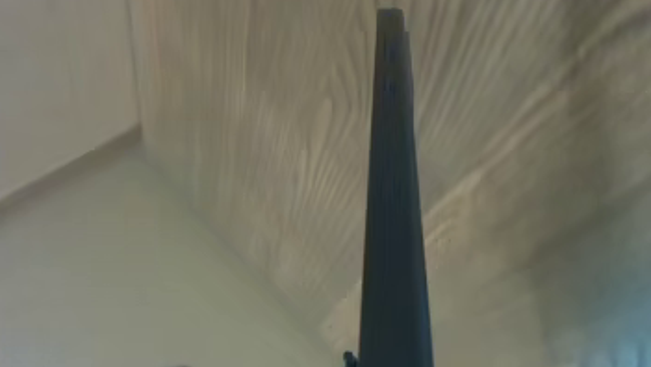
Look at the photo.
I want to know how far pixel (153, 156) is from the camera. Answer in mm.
~931mm
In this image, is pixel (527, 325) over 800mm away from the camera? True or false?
false
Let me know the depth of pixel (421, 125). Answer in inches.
~16.2in
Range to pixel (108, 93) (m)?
~0.774m
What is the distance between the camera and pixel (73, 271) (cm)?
~87.4cm
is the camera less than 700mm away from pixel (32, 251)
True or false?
false
